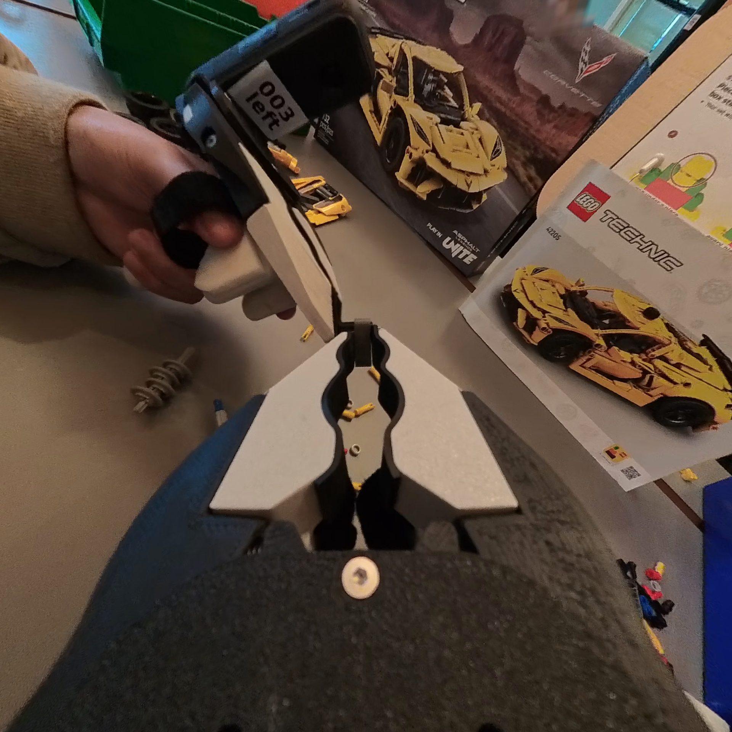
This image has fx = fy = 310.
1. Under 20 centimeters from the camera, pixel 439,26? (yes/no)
No.
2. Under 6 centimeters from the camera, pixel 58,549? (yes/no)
No.
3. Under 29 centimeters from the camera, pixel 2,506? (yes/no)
Yes.
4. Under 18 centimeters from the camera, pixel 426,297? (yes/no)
No.
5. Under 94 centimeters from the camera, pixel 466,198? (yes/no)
Yes.
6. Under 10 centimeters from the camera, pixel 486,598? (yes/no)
Yes.
